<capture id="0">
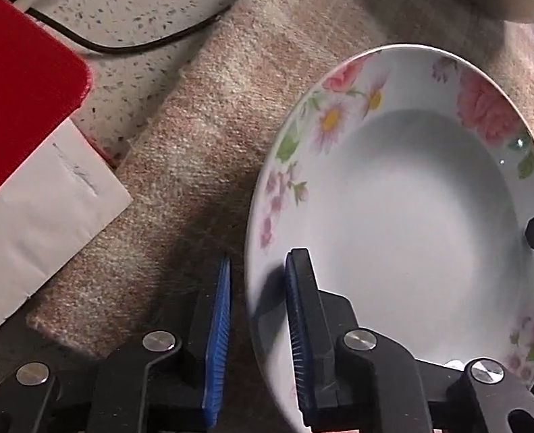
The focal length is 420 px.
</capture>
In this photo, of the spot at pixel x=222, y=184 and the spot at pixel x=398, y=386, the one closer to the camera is the spot at pixel x=398, y=386.
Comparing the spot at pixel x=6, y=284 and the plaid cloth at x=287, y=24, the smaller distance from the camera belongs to the spot at pixel x=6, y=284.
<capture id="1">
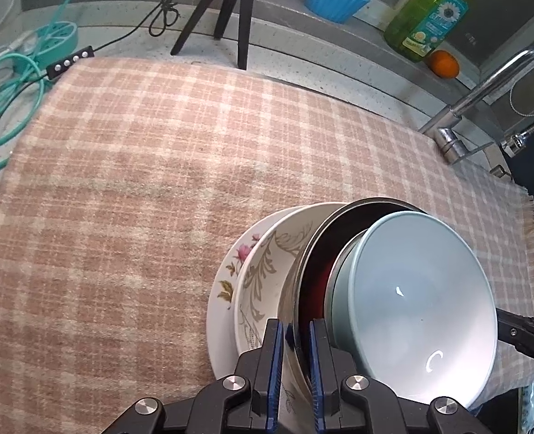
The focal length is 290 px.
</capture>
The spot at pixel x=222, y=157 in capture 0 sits 0.149 metres from the camera.
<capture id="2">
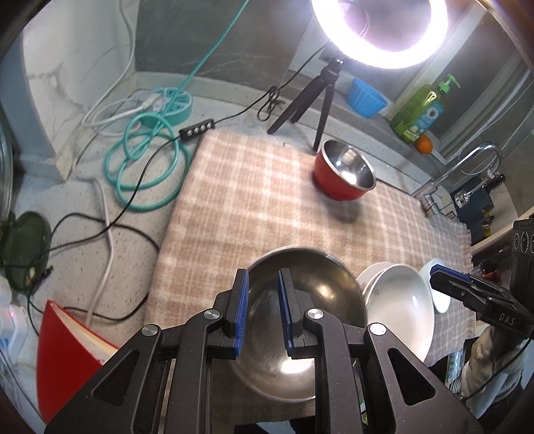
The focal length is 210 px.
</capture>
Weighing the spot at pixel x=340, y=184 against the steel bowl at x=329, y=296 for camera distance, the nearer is the steel bowl at x=329, y=296.
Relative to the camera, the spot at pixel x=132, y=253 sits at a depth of 0.224 metres.
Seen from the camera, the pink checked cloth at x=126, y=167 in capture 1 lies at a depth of 0.230 metres.
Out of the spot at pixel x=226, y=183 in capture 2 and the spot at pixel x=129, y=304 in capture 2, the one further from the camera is the spot at pixel x=226, y=183 in capture 2.
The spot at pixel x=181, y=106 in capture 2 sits 0.328 metres from the camera.
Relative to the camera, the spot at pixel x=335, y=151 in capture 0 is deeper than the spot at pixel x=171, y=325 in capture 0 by 0.058 metres.
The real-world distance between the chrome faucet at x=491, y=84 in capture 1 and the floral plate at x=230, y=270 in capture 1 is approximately 0.458 metres.
